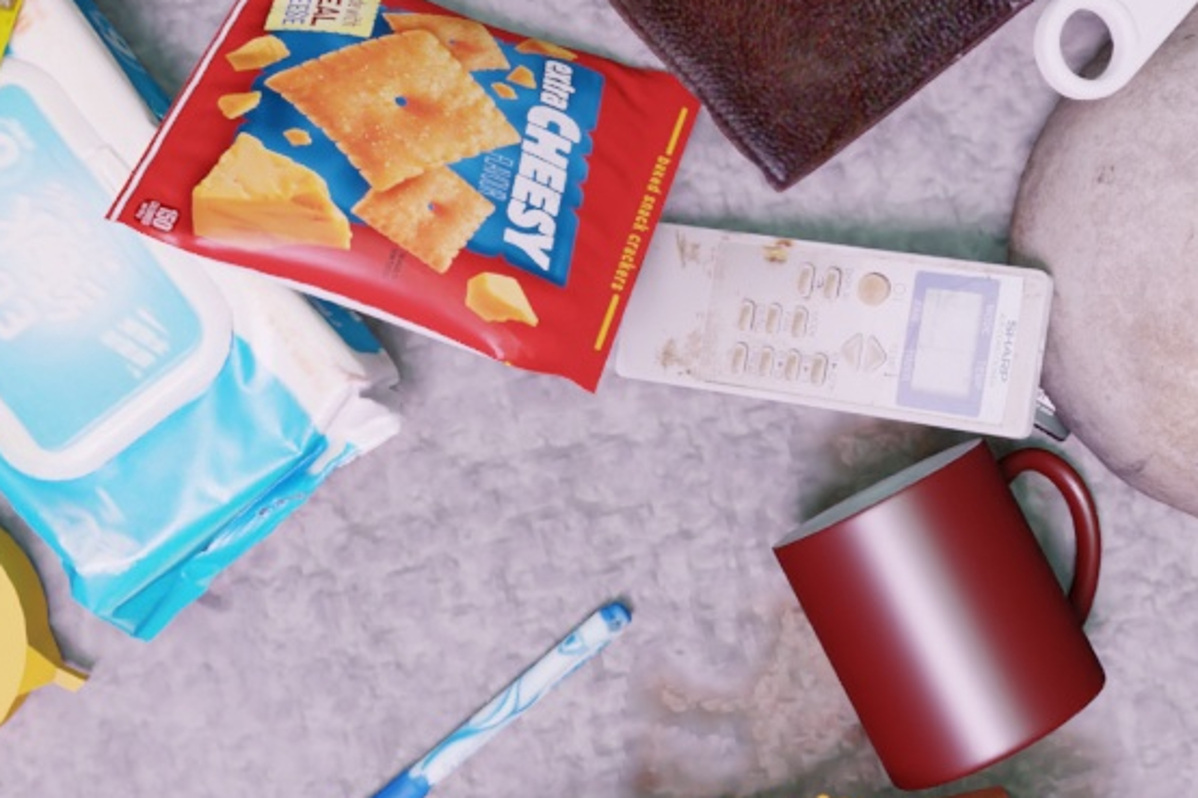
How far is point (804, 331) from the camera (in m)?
0.607
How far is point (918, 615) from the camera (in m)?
0.576
